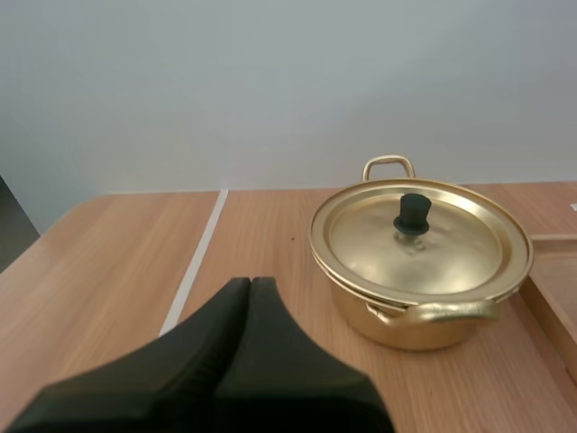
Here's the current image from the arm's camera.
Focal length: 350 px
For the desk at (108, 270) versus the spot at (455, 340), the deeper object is the desk at (108, 270).
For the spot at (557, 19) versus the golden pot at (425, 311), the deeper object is the spot at (557, 19).
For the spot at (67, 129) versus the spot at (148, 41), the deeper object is the spot at (67, 129).
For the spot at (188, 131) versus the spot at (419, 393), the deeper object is the spot at (188, 131).
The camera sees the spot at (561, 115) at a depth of 0.423 m.
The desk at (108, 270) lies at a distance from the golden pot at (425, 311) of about 0.339 m.
